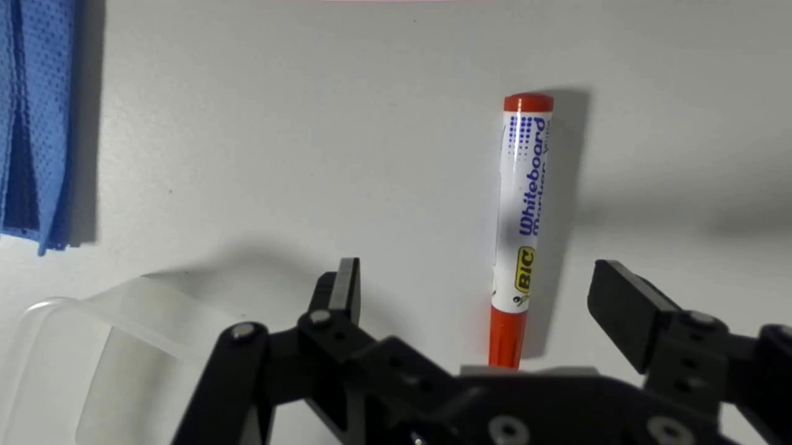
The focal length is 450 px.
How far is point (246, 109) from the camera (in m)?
0.21
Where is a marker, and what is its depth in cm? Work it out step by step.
Pixel: (520, 204)
Opposite edges: (497, 229), (538, 233)
Apparent size = √((538 - 497)² + (233 - 229)²) = 41 px
Real size ≈ 1.8 cm
Depth = focal length · real size / apparent size = 450 · 1.8 / 41 = 19.8 cm
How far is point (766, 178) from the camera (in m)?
0.20
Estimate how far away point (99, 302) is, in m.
0.25
